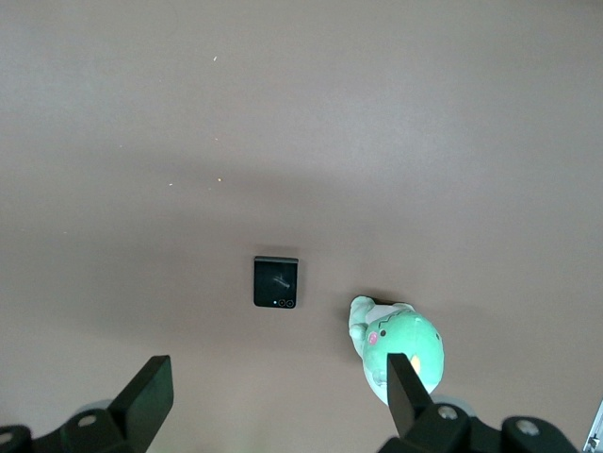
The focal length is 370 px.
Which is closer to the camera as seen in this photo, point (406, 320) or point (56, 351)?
point (406, 320)

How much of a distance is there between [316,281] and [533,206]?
36.2 cm

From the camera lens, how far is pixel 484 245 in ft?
1.90

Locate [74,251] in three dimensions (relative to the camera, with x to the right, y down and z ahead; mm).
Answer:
(-393, 40, 621)

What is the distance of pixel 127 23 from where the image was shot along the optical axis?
1.792 feet

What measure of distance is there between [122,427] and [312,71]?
52.8 cm

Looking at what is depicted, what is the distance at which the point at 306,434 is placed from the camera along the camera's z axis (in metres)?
0.66

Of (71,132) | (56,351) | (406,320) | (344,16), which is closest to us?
(406,320)

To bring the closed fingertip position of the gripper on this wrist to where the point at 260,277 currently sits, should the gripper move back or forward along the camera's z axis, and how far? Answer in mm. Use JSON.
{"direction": "forward", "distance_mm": 435}

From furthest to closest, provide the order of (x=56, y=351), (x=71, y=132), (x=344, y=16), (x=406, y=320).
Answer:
(x=56, y=351)
(x=71, y=132)
(x=344, y=16)
(x=406, y=320)

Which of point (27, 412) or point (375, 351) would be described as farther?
point (27, 412)

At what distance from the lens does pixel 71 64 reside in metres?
0.56

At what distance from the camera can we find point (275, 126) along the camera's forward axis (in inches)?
22.14

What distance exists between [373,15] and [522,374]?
0.63 metres

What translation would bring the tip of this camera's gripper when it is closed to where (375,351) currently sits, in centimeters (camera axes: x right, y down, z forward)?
(10.0, 9.5, 29.1)

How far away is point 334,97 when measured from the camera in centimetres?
54.9

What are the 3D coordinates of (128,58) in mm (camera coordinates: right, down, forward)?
(-269, -261, 556)

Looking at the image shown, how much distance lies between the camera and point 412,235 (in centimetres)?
58.2

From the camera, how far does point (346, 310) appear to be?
613 millimetres

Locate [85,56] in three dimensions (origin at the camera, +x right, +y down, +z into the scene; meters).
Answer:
(-0.338, -0.266, 0.559)

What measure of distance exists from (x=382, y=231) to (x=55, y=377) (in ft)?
2.15

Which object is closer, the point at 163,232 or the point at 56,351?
the point at 163,232

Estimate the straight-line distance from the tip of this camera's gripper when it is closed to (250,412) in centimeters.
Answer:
57.7

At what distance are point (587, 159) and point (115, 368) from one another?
85.9 centimetres

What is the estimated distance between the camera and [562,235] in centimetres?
56.8

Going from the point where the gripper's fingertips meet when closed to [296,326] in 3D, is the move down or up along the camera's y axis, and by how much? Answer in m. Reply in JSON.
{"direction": "down", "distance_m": 0.108}

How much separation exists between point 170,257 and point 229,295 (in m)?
0.12
